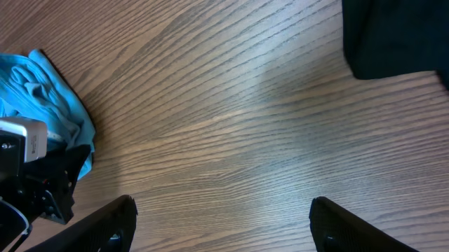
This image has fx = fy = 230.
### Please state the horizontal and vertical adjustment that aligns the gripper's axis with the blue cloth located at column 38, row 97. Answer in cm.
left by 25.8 and down by 2.4

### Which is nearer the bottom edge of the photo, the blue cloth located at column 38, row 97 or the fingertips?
the fingertips

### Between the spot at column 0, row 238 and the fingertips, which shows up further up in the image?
the fingertips

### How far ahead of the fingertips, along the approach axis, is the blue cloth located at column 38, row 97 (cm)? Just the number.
22.7

